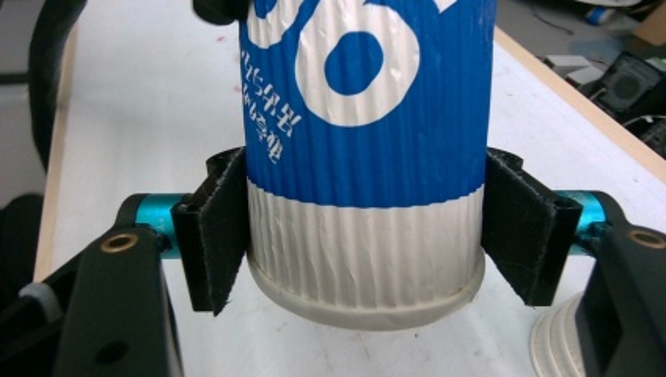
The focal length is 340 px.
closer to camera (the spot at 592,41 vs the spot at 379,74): The spot at 379,74.
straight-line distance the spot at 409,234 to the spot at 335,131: 0.030 metres.
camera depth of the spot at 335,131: 0.075 metres.
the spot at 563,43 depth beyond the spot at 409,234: 2.027 metres.
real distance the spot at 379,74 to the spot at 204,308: 0.067 metres.
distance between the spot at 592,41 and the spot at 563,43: 0.251 metres.
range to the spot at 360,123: 0.074 metres.
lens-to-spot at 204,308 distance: 0.082 metres.
